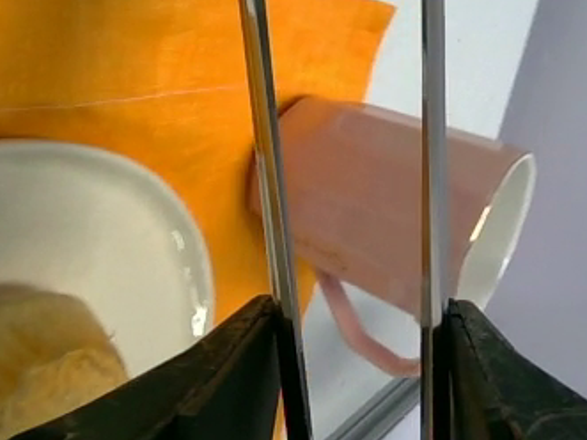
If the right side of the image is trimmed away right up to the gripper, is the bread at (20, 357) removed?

no

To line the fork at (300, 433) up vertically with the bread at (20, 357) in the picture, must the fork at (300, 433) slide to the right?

no

